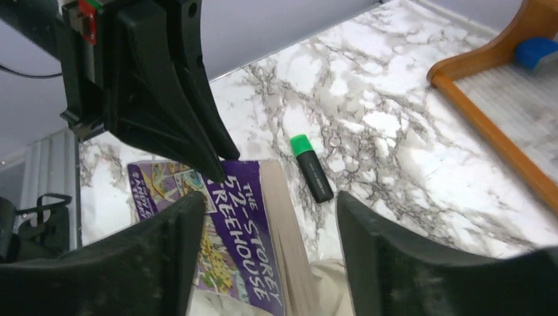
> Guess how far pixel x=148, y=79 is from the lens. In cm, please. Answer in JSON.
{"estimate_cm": 15}
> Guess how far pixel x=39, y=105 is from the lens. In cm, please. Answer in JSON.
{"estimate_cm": 52}
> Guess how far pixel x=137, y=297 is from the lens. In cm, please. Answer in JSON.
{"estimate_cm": 8}
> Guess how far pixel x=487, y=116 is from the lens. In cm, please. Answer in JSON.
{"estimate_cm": 40}
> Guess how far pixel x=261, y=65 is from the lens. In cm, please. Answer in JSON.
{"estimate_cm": 56}
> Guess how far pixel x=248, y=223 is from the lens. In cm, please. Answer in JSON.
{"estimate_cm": 22}
